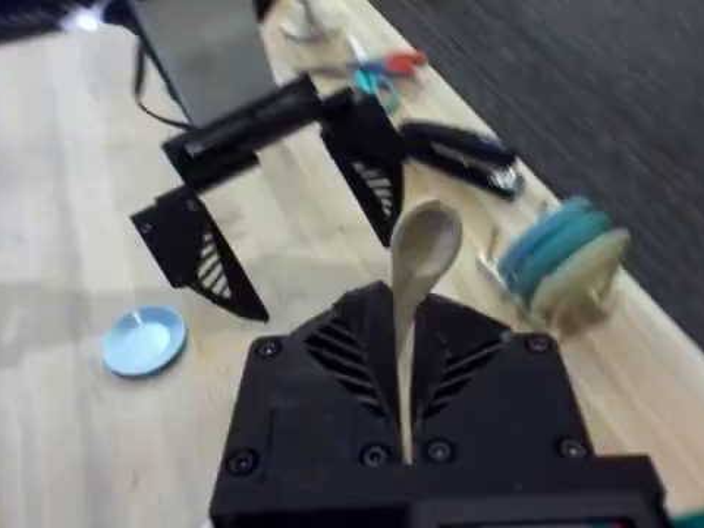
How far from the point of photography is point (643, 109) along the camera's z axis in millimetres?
1898

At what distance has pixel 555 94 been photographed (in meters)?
1.976

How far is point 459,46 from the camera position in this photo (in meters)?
2.196

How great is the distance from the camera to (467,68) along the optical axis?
82.73 inches

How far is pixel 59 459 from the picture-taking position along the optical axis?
488 millimetres

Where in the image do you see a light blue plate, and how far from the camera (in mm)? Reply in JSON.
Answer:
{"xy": [144, 341], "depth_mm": 550}

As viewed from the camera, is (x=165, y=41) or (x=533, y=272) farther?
(x=533, y=272)

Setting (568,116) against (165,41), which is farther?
(568,116)

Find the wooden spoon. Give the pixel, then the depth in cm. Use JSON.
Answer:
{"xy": [420, 264], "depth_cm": 20.0}

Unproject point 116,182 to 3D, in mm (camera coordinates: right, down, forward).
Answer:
(-295, -103, 705)

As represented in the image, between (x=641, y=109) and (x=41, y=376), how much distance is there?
204.6 cm

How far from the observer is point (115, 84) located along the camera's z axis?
0.842 meters

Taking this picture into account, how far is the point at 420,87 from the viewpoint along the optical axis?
2.610 ft

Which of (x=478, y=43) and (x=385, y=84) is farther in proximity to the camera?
(x=478, y=43)

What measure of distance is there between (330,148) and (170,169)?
0.405 metres

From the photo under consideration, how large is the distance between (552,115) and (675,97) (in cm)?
50.0

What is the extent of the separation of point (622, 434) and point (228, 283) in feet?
1.192

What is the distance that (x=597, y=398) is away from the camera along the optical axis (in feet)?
1.582

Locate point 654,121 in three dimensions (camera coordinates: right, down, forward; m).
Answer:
(1.102, -0.522, 1.856)
